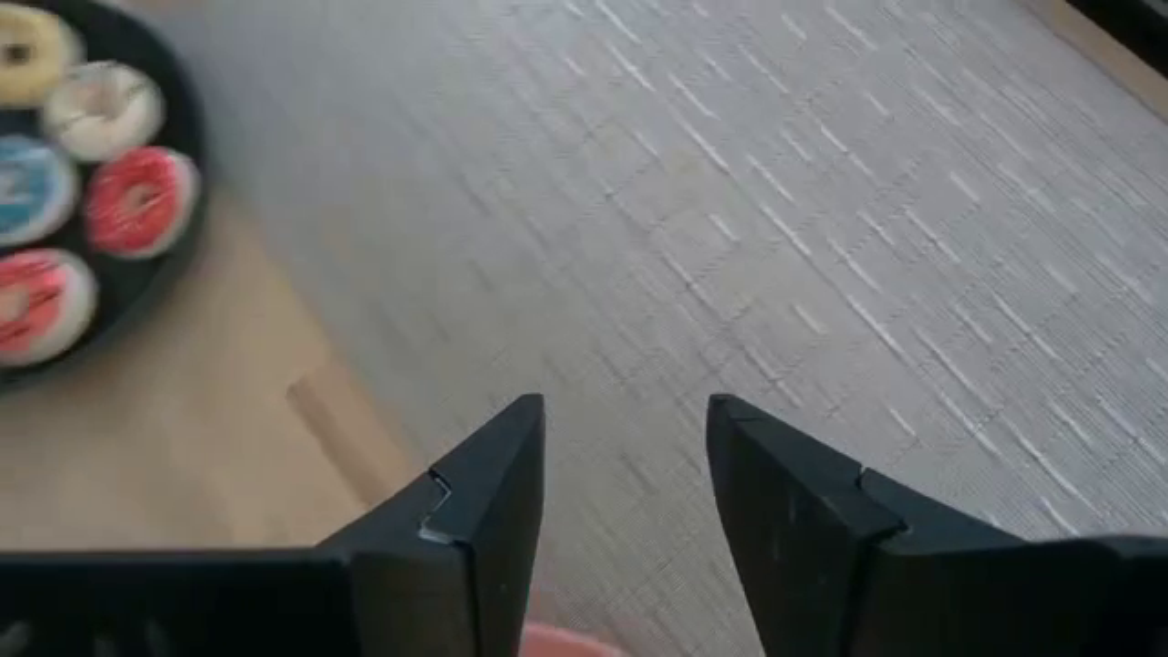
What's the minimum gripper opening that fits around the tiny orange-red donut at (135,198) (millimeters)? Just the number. 44
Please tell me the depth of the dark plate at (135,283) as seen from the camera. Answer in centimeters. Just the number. 27.4
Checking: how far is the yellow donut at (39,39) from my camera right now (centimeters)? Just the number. 28.2
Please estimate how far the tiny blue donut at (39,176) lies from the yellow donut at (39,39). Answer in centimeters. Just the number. 6.7
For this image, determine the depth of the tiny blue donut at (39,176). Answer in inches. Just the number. 10.8
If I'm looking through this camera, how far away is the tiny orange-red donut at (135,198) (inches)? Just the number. 10.6
